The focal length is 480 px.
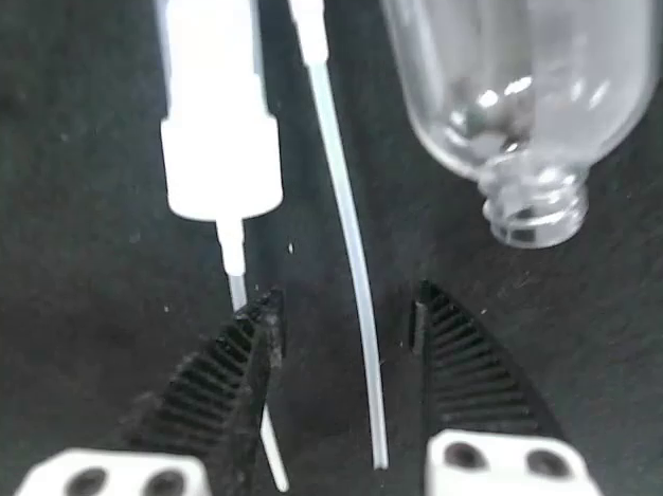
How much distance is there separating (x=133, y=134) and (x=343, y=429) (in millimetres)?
109

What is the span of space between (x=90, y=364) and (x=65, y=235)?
0.039 m

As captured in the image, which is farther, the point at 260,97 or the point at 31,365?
the point at 31,365

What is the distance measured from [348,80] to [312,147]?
1.7 centimetres

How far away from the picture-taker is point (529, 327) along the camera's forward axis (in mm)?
149

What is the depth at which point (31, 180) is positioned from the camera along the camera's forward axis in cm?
10.6

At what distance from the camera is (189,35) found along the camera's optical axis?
0.085 m

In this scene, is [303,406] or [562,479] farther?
[303,406]

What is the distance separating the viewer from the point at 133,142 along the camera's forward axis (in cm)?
10.6

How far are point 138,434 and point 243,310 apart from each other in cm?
3.8

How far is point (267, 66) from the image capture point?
103 millimetres

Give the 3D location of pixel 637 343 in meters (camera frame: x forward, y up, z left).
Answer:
(0.160, -0.031, -0.100)

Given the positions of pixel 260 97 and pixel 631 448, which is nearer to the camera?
pixel 260 97

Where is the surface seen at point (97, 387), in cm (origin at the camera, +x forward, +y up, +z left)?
(13.4, -3.9, 6.5)

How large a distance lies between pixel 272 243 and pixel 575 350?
10.6 centimetres

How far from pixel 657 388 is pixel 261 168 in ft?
0.540

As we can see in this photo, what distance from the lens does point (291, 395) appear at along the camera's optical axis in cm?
14.6

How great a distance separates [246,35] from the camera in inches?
3.50

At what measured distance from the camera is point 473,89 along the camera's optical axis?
0.326ft

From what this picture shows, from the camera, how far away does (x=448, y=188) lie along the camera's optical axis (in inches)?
4.86

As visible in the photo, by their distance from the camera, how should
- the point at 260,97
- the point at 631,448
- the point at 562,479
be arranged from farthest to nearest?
the point at 631,448 → the point at 260,97 → the point at 562,479

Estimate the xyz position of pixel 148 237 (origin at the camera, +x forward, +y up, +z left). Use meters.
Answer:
(0.116, 0.003, 0.044)

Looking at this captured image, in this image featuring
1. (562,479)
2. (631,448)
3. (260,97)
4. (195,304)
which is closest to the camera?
(562,479)
